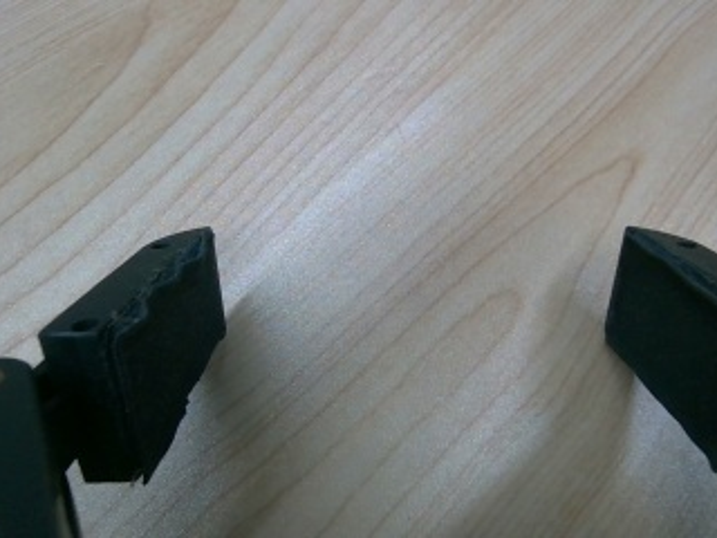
Q1. Depth to the spot at pixel [377, 474], please. No need to be exact.
A1. 89 mm

Q2. Judging from the image, how far is the spot at pixel [668, 169] from the spot at pixel [379, 474]? No need to be exact.
A2. 98 mm

Q3. which is deeper the spot at pixel [384, 122] or the spot at pixel [379, 474]
A3. the spot at pixel [384, 122]

Q4. Which object lies further away from the lens, the spot at pixel [417, 252] or the spot at pixel [713, 303]?
A4. the spot at pixel [417, 252]

Q5. How far back from the lens is the spot at pixel [668, 169]? No need to be exact.
A5. 114 mm

Q6. 170 mm — is the spot at pixel [511, 326] closer than that to the camera? Write 1 for yes and 0 for no.
A6. 1

